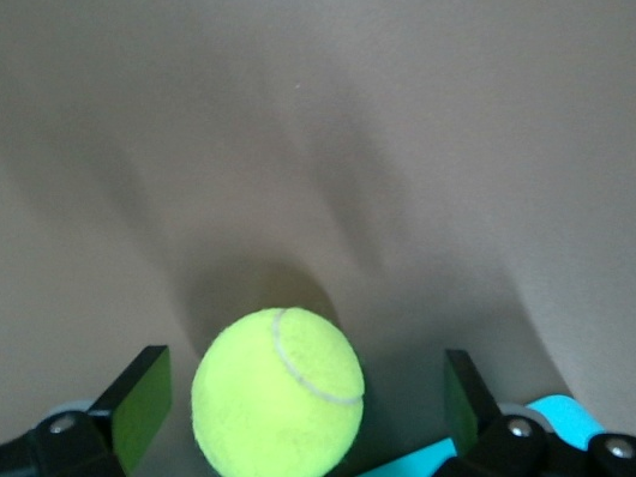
In the picture, would the tennis ball be moved right or left to get to the blue bin at pixel [562, 418]?
(1) right
(2) left
(1) right
fingertips past the blue bin at pixel [562, 418] after moving the gripper 51 mm forward?
(1) No
(2) Yes
(2) Yes
